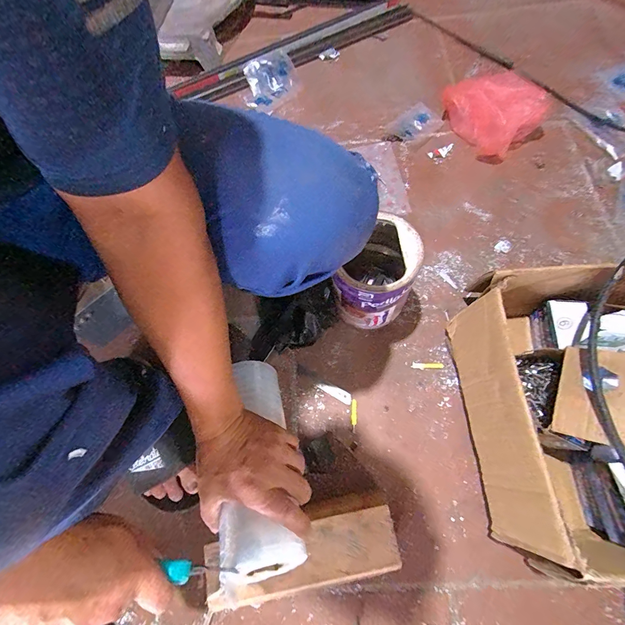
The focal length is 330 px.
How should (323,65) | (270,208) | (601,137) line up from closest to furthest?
1. (270,208)
2. (601,137)
3. (323,65)

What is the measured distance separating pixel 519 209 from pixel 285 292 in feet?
1.913

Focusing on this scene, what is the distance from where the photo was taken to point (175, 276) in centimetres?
24.5

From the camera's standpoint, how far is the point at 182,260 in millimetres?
242

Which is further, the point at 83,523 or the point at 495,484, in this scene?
the point at 495,484

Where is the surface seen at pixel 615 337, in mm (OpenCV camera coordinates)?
(378, 31, 412)

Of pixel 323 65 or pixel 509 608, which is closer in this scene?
pixel 509 608

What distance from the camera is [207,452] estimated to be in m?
0.358

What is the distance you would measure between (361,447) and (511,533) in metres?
0.210

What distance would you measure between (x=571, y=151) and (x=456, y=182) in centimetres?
24.7

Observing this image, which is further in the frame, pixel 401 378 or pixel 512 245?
pixel 512 245

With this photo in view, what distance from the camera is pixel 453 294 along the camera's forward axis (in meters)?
0.591

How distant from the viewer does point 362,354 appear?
0.575 metres

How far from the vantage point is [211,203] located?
10.05 inches

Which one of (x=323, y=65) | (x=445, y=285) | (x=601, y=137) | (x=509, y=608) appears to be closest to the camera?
(x=509, y=608)

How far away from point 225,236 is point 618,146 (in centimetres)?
89.4

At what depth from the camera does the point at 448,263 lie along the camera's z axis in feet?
2.007

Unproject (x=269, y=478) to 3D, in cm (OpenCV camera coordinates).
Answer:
(-4.6, 17.5, 34.9)

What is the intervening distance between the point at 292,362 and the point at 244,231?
0.350 meters

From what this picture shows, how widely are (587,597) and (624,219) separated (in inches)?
24.18

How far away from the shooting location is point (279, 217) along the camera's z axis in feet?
0.808

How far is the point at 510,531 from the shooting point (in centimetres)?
40.7

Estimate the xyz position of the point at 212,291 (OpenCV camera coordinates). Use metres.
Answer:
(-0.085, -0.018, 0.281)
